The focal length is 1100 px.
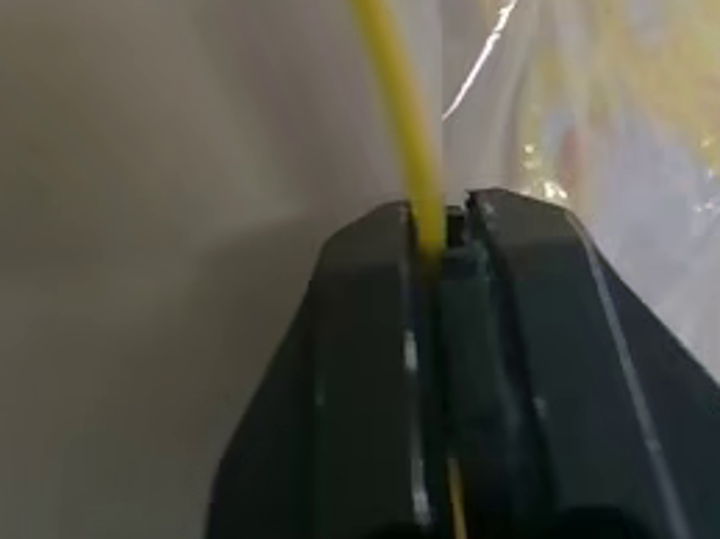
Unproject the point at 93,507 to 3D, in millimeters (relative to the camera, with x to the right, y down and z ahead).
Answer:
(-20, 18, 84)

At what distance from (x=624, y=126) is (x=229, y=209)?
0.183ft

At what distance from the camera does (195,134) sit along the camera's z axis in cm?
9.7

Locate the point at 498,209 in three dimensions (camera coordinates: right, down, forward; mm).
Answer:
(11, -5, 86)

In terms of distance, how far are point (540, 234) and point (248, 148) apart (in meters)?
0.032

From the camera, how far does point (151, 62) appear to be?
9.4cm

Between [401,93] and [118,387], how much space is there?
3.5 cm

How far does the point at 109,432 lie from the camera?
0.283 feet

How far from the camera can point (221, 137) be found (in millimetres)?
99

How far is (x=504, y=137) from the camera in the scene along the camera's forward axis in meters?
0.118

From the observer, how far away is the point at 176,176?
95mm

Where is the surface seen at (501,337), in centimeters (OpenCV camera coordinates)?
(1.0, 0.4, 7.5)

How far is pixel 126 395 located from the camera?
0.088m

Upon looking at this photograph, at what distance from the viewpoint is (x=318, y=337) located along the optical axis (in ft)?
0.247

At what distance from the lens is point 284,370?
0.250 feet

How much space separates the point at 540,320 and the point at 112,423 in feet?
0.115
